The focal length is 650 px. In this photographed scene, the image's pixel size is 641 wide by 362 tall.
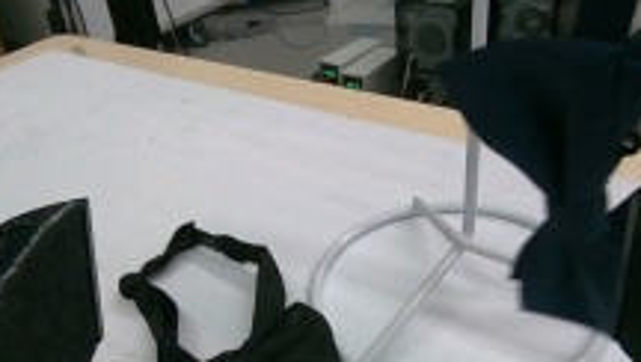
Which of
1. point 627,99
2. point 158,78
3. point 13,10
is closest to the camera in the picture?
point 627,99

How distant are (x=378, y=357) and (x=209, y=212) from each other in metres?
0.160

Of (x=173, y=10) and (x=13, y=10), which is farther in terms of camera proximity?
(x=173, y=10)

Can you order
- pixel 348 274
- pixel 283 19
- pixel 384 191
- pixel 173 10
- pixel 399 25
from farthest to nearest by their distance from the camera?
pixel 283 19, pixel 173 10, pixel 399 25, pixel 384 191, pixel 348 274

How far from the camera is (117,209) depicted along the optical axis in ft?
1.322

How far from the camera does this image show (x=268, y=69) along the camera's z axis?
7.676 feet

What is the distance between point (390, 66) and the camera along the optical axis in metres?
1.864

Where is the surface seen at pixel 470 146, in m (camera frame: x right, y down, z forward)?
(0.062, -0.014, 0.273)

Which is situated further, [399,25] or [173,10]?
[173,10]

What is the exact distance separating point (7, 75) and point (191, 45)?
80.37 inches

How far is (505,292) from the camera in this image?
0.306 m

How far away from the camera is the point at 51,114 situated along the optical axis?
54.1 cm

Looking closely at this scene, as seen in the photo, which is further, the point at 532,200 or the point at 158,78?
the point at 158,78

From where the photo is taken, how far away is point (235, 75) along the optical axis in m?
0.620

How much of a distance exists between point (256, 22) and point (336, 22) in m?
0.366

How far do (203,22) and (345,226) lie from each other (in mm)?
2577

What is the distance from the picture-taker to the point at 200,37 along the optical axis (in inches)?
104.12

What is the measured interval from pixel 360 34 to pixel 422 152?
218.4cm

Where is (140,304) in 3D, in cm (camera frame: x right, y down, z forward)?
(-8.9, 6.1, 31.5)

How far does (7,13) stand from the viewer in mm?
2342

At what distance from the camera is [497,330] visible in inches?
11.26

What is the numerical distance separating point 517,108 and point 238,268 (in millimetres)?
209

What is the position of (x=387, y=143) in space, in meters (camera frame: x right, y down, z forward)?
(0.044, -0.024, 0.437)
